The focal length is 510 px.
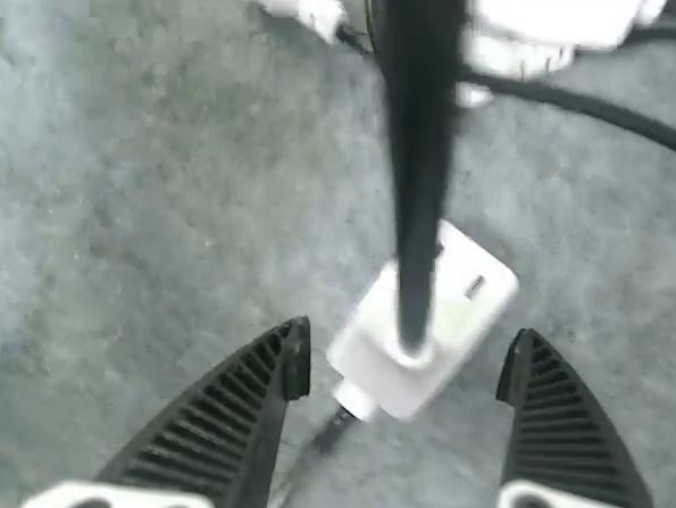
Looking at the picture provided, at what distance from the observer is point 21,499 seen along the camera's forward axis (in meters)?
0.17

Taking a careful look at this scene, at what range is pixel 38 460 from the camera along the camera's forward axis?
0.17 metres

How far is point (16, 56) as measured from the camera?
0.17 m

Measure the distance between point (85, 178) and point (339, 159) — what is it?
83 millimetres

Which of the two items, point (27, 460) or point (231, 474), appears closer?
point (231, 474)

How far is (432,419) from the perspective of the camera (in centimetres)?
15.2

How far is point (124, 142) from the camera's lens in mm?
168

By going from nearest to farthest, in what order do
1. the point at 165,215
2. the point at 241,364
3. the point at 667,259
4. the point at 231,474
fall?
1. the point at 231,474
2. the point at 241,364
3. the point at 667,259
4. the point at 165,215

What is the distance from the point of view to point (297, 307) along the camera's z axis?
15.9 centimetres

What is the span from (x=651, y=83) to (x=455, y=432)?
0.12 meters

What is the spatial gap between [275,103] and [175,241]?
2.11 inches

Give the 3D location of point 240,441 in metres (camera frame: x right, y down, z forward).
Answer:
(-0.017, 0.032, 0.089)

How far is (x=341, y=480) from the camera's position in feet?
0.51

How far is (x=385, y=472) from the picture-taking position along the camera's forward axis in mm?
154

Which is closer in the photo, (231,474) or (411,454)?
(231,474)

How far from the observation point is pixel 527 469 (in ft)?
0.27

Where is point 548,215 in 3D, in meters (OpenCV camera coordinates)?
(0.061, -0.011, 0.148)

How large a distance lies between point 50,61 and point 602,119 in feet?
0.57

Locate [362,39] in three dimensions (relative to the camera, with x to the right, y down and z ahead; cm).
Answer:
(0.8, -6.5, 15.6)

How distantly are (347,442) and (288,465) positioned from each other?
0.78 inches

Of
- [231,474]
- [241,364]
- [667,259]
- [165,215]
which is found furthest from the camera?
[165,215]

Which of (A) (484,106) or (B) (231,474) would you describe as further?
(A) (484,106)

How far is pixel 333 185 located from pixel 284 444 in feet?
0.27
